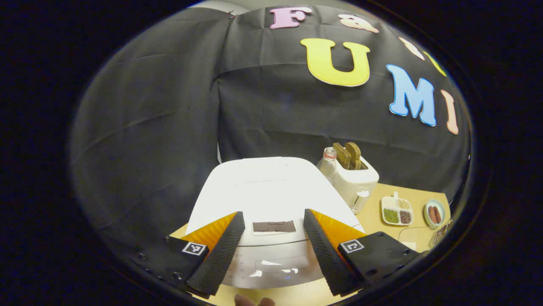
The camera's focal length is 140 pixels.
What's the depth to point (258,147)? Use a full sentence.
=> The distance between the lens and point (258,147) is 31.5in.
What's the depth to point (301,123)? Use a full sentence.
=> The distance between the lens and point (301,123) is 25.6in.
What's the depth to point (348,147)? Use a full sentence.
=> The distance between the lens and point (348,147) is 15.6in.
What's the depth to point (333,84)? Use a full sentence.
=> The distance between the lens and point (333,84) is 19.7in.
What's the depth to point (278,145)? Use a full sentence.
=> The distance between the lens and point (278,145) is 29.4in.
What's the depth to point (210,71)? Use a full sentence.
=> The distance between the lens and point (210,71) is 23.6in.
